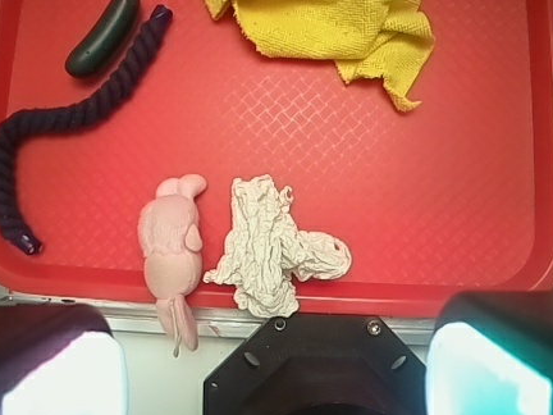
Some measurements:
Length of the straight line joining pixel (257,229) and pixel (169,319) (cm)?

approx. 7.4cm

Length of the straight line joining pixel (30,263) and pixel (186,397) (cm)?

approx. 14.2cm

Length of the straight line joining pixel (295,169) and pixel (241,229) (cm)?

approx. 6.1cm

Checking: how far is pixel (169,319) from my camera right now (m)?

approx. 0.250m

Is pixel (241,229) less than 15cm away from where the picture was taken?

no

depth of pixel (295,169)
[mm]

approx. 291mm

